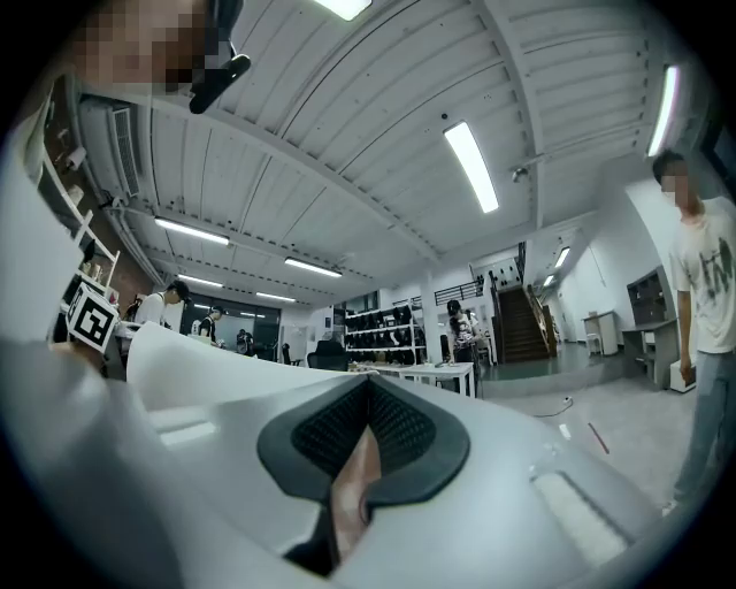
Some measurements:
how much farther pixel (236,301) is than pixel (332,194) = 2.6 metres
extra camera distance pixel (365,356) compared to pixel (350,134) = 2.6 metres
pixel (411,193) z-depth = 2.0 metres
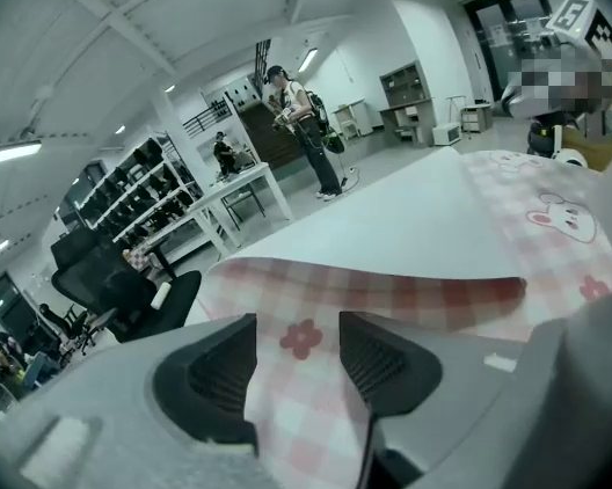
extra camera distance pixel (132,247) compared to pixel (140,325) = 1.4 metres
pixel (165,311) z-depth = 0.8 metres
